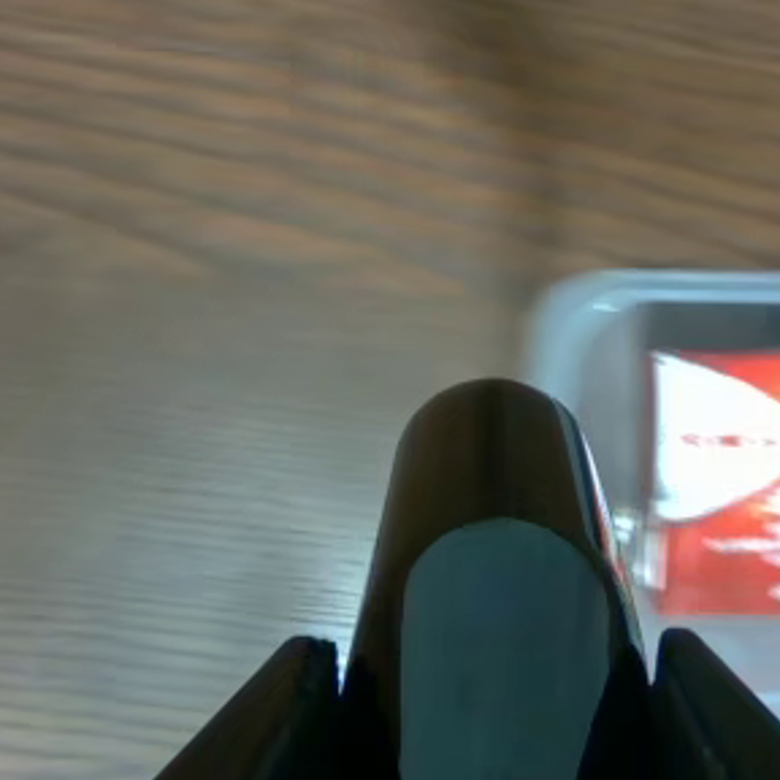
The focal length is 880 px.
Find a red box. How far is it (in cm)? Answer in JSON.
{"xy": [762, 410], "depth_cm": 27.1}
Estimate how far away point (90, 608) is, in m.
0.309
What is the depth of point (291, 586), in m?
0.313
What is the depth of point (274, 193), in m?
0.289
